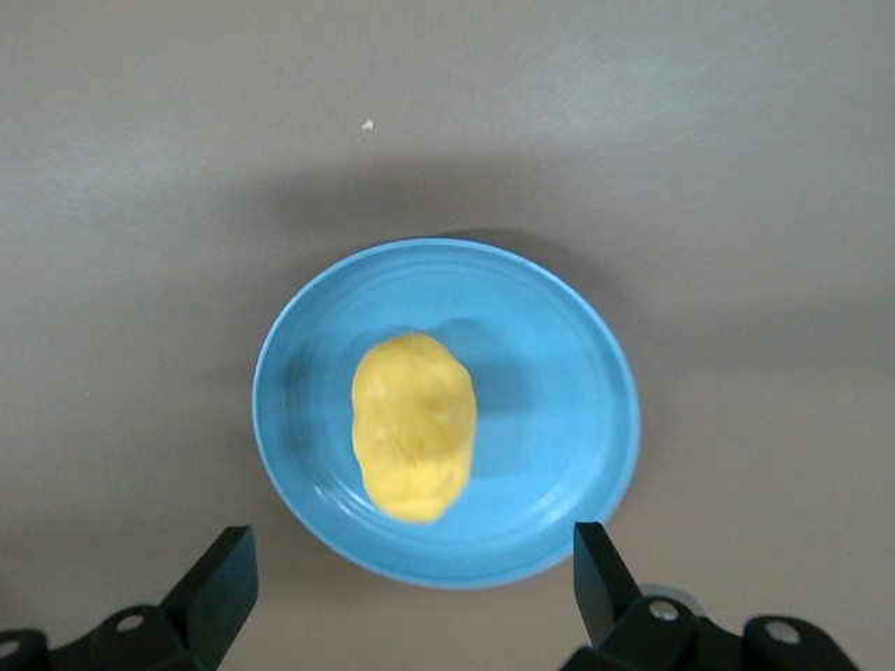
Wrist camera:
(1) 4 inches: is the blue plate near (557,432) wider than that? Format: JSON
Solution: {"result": true}
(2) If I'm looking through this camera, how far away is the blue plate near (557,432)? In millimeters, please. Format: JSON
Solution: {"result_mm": 295}
